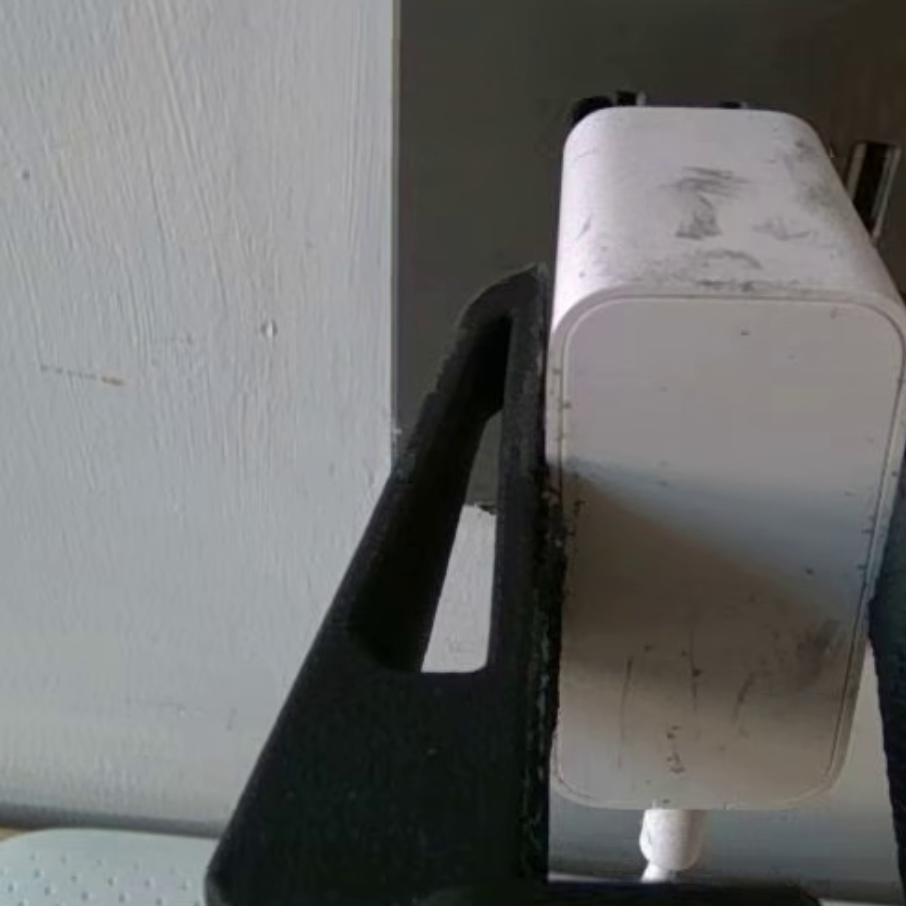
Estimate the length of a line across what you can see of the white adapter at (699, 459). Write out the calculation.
Physical span ≈ 2.9 cm
Opposite edges: (547, 456), (901, 464)
Span in the image = sqrt((901 - 547)^2 + (464 - 456)^2) = 354 px
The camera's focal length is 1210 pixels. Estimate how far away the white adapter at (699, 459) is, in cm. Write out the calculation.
Distance from the camera = focal length * physical span / span in the image = 1210 * 2.9 / 354 = 9.9 cm
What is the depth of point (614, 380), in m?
0.095
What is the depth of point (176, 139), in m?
0.166
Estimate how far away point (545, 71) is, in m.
0.147
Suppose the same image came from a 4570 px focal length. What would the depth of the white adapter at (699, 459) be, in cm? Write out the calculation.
Distance from the camera = focal length * physical span / span in the image = 4570 * 2.9 / 354 = 37.4 cm
